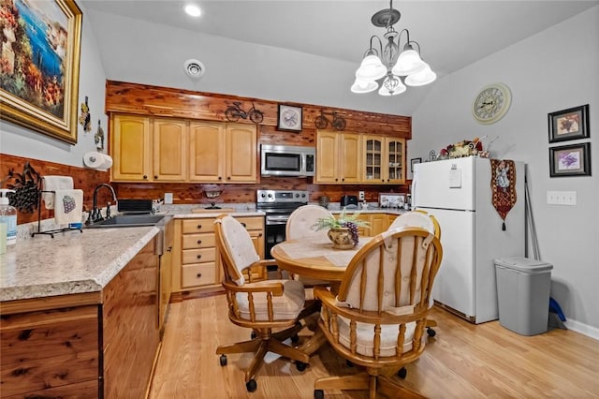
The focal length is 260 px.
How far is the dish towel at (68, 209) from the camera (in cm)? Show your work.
Opposite edges: (66, 189), (66, 225)
Actual span: about 20.7 cm
Apparent span = 225 - 189 = 36 px
Depth = focal length * actual span / apparent span = 260 * 20.7 / 36 = 149.5 cm
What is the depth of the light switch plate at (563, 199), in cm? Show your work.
Opposite edges: (546, 197), (577, 198)
Actual span: about 28.7 cm
Apparent span = sqrt((577 - 546)^2 + (198 - 197)^2) = 31 px
Depth = focal length * actual span / apparent span = 260 * 28.7 / 31 = 240.7 cm
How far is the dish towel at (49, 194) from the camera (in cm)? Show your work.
Opposite edges: (52, 175), (52, 209)
Actual span: about 19.9 cm
Apparent span = 209 - 175 = 34 px
Depth = focal length * actual span / apparent span = 260 * 19.9 / 34 = 152.2 cm
